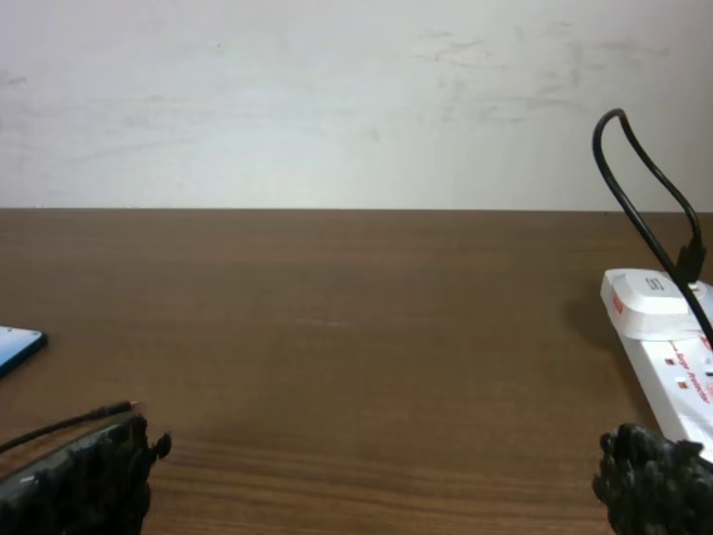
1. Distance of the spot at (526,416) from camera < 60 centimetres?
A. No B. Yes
B
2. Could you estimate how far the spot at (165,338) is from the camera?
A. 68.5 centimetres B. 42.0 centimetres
B
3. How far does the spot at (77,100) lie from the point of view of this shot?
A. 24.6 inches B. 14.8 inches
A
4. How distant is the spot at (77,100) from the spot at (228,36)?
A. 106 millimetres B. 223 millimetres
B
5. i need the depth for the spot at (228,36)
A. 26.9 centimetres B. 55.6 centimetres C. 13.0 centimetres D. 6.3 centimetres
B
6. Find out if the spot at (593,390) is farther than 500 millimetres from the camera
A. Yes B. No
B
